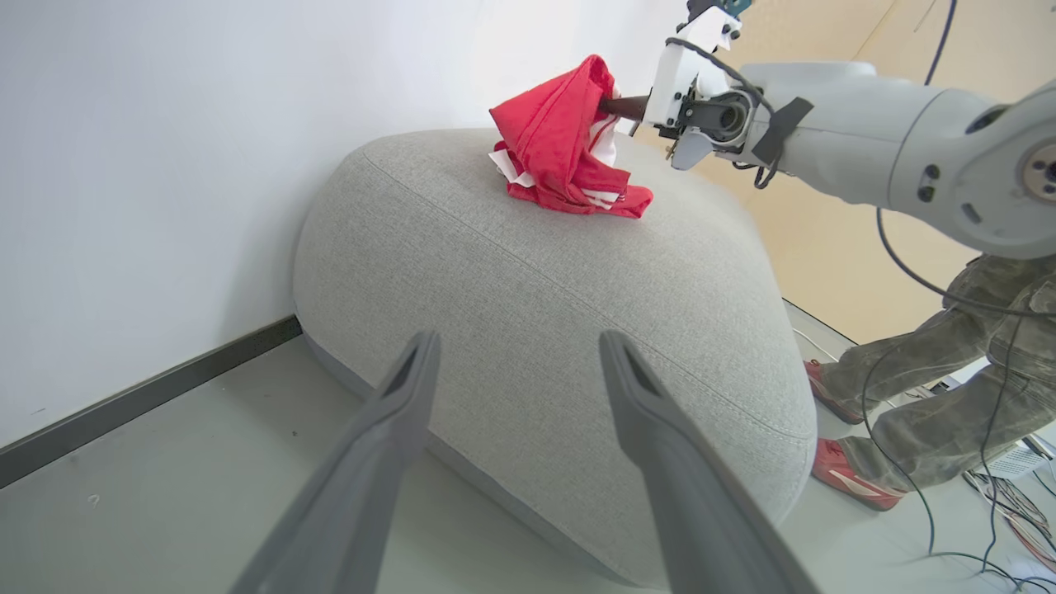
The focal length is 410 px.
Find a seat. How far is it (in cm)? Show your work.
Location: (529, 272)
Endpoints: (353, 152), (800, 493)
Apparent size = √((800 - 353)² + (493 - 152)²) = 562 px
True size ≈ 51.2 cm
Distance = focal length · true size / apparent size = 410 · 51.2 / 562 = 37.4 cm
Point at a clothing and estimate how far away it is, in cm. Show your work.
Location: (561, 139)
Endpoints: (541, 84), (585, 214)
Apparent size = √((585 - 541)² + (214 - 84)²) = 137 px
True size ≈ 13.0 cm
Distance = focal length · true size / apparent size = 410 · 13.0 / 137 = 38.9 cm
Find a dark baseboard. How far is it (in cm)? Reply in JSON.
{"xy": [149, 396], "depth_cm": 43.4}
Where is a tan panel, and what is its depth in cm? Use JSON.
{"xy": [833, 247], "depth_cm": 160.5}
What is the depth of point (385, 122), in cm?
51.0
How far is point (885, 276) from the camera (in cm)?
156.3
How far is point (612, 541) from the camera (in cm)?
38.2
